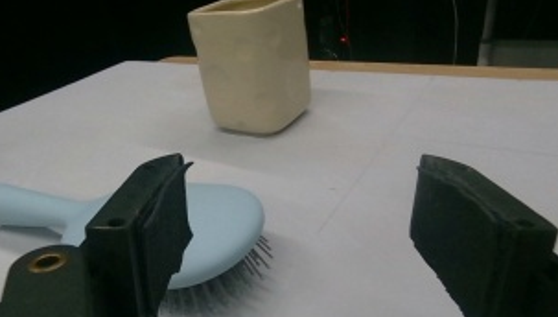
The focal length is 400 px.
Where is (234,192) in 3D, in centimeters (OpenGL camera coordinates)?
(-2.3, -1.8, -20.5)

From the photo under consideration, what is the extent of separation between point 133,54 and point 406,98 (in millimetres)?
1144

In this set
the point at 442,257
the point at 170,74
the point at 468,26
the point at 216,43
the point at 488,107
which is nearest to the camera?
the point at 442,257

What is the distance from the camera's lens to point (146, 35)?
1.358 metres

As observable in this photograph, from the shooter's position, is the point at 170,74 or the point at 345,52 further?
the point at 345,52

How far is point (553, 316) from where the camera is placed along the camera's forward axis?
2.69 inches

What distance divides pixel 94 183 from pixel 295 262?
19.5 centimetres

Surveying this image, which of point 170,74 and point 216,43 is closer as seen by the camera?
point 216,43

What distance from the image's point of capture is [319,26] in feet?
6.108

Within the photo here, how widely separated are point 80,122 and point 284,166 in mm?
278

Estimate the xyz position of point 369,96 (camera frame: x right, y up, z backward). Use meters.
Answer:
(0.090, 0.062, -0.406)

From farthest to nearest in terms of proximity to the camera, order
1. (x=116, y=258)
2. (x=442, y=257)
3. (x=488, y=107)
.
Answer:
1. (x=488, y=107)
2. (x=442, y=257)
3. (x=116, y=258)

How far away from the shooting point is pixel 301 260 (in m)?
0.215

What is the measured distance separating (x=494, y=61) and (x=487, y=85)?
1.360 metres

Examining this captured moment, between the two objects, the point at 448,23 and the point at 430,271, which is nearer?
the point at 430,271

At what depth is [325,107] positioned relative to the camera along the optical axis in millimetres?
395

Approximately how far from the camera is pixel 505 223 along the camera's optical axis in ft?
0.241

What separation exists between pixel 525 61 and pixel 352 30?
689 millimetres

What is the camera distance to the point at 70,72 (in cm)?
111.0

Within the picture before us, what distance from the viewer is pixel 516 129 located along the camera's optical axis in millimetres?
306

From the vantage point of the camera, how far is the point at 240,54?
1.033 ft

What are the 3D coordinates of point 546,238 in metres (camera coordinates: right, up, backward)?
(0.048, -0.014, -0.072)

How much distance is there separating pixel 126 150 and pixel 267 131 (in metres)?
0.136
